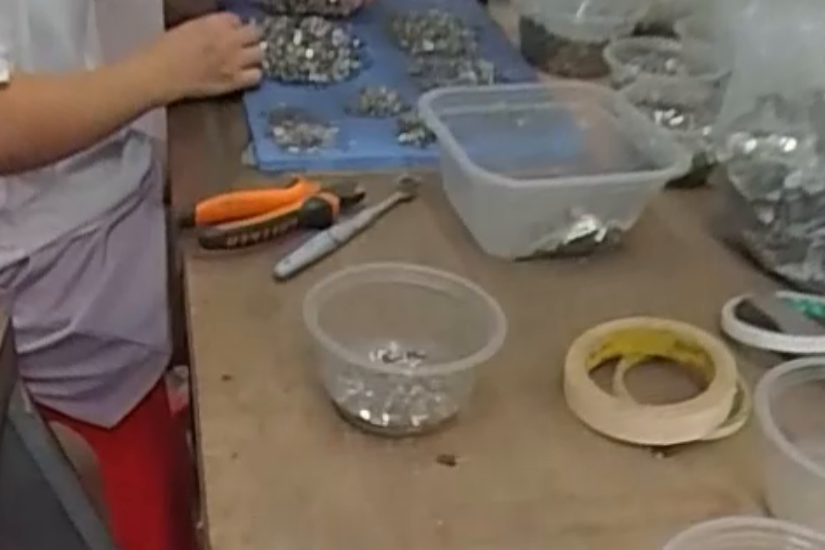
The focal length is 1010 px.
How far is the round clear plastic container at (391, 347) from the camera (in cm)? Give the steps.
Edges: (303, 322), (507, 322)
Real size ~ 12.3 cm
Size in the image = 507 - 303 = 204 px
Depth = focal length * real size / size in the image = 1010 * 12.3 / 204 = 60.9 cm
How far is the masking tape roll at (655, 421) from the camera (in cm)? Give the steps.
Edges: (563, 387), (748, 388)
Real size ~ 11.4 cm
Size in the image = sqrt((748 - 563)**2 + (388 - 387)**2) = 185 px
Depth = focal length * real size / size in the image = 1010 * 11.4 / 185 = 62.2 cm
